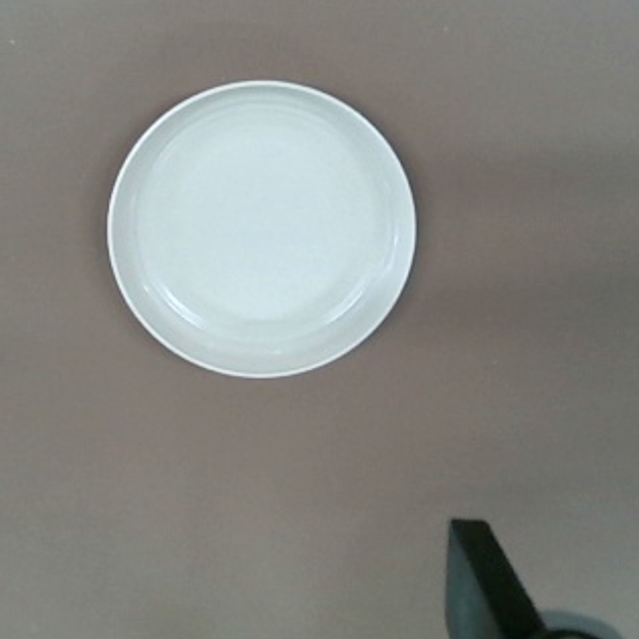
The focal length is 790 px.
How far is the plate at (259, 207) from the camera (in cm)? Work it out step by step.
Real size ≈ 19.8 cm
Edge pixels: (108, 229), (415, 229)
Size in pixels = 415 − 108 = 307 px
Distance = focal length × real size ÷ size in pixels = 790 × 19.8 ÷ 307 = 51.0 cm
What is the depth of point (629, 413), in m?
0.577
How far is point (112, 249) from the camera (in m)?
0.502
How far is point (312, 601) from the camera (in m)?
0.620
